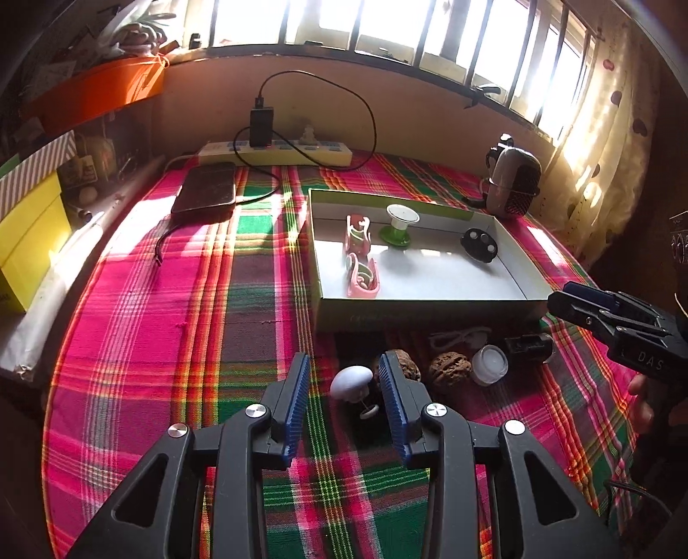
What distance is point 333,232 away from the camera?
26.0 centimetres

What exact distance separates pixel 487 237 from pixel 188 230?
0.324 meters

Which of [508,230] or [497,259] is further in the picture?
[508,230]

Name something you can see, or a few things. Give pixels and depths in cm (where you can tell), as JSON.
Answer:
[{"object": "power strip", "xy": [275, 153], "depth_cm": 36.7}, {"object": "black cylinder", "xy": [529, 348], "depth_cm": 17.3}, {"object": "dark phone", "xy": [206, 186], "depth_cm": 27.8}, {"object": "shallow white box", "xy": [409, 313], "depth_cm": 17.3}, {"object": "small clear jar", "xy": [490, 366]}]

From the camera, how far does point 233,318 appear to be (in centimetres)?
17.4

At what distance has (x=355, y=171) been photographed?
1.339ft

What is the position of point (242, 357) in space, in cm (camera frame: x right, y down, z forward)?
(-6.4, 4.1, 15.6)

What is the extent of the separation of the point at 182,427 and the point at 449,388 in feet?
0.472

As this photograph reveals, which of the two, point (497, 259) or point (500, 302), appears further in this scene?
point (497, 259)

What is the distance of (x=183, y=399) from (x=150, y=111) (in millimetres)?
517

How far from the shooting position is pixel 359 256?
0.790ft

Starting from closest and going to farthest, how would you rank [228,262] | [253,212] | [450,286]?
[228,262] → [450,286] → [253,212]

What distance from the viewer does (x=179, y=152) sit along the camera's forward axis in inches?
16.15

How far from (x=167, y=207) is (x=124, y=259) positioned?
0.312ft

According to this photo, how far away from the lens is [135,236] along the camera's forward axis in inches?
8.32

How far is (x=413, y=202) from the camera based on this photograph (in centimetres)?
27.3

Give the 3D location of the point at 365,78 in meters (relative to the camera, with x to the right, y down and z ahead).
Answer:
(0.043, -0.422, 0.395)

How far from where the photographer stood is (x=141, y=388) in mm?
122
